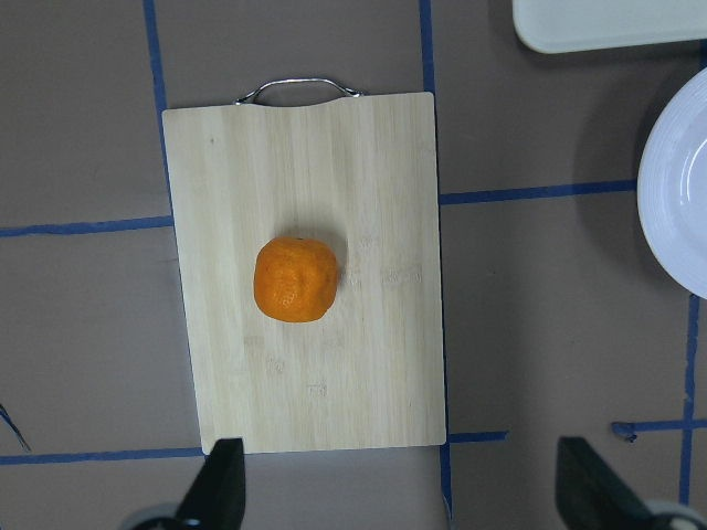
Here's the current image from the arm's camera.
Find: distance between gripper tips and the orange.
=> 10 inches
